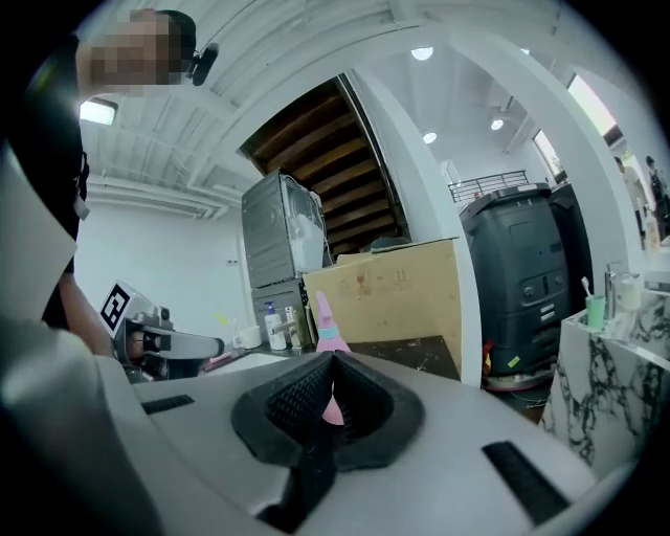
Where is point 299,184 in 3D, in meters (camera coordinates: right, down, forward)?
(-0.293, -0.738, 1.210)

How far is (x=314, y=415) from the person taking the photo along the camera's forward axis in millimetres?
76

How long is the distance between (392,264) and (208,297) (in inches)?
101.31

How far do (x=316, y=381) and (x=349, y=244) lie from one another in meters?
2.641

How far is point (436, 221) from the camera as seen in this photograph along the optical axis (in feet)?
1.952

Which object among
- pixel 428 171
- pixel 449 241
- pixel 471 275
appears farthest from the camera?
pixel 428 171

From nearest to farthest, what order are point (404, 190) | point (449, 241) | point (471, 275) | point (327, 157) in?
point (449, 241) → point (471, 275) → point (404, 190) → point (327, 157)

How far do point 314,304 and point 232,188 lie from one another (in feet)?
7.206

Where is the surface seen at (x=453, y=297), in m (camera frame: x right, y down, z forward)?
(0.347, 0.073, 0.395)

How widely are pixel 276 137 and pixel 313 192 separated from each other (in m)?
0.794

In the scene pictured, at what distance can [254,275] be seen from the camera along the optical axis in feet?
3.732

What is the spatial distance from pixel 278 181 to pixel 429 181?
3.140 ft

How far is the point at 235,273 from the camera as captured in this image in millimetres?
2431

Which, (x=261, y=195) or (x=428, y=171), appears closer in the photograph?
(x=428, y=171)

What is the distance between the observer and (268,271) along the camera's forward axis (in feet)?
3.505

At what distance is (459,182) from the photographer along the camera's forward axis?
12.124 ft

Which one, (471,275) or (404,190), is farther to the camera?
(404,190)

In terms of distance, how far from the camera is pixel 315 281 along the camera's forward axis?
0.571 m

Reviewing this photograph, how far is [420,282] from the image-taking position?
42.2 centimetres

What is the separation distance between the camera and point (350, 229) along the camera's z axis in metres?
2.446

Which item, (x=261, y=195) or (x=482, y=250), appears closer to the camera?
(x=482, y=250)

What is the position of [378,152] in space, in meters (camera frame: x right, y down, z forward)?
(0.525, -1.455, 1.604)

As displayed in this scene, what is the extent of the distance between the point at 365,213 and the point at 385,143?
938 mm
